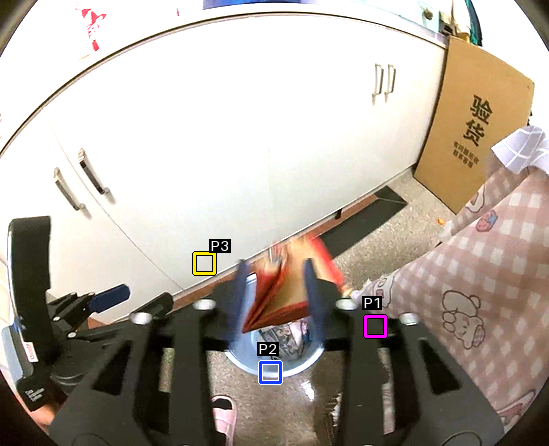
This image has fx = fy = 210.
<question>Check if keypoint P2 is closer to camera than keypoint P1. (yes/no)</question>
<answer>No</answer>
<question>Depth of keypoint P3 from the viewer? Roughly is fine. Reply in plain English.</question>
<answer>Its depth is about 609 mm.</answer>
